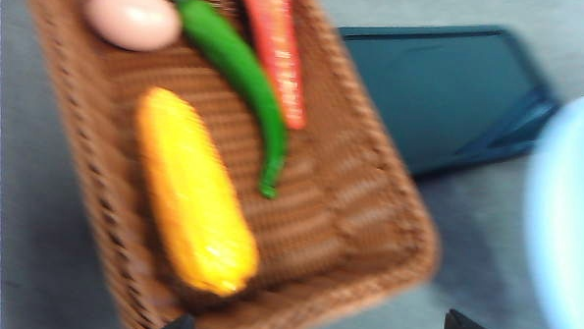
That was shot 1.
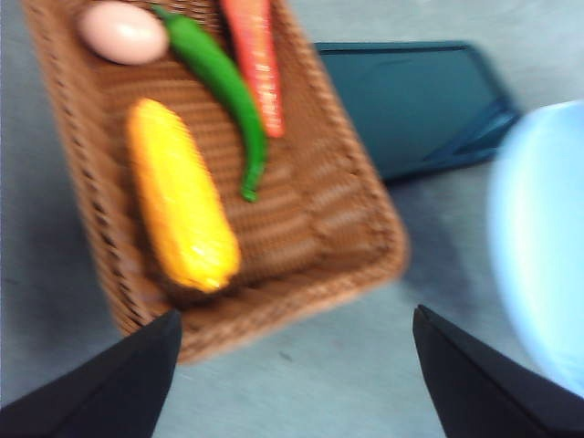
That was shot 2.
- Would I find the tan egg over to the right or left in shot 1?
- left
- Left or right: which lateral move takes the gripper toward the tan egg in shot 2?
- left
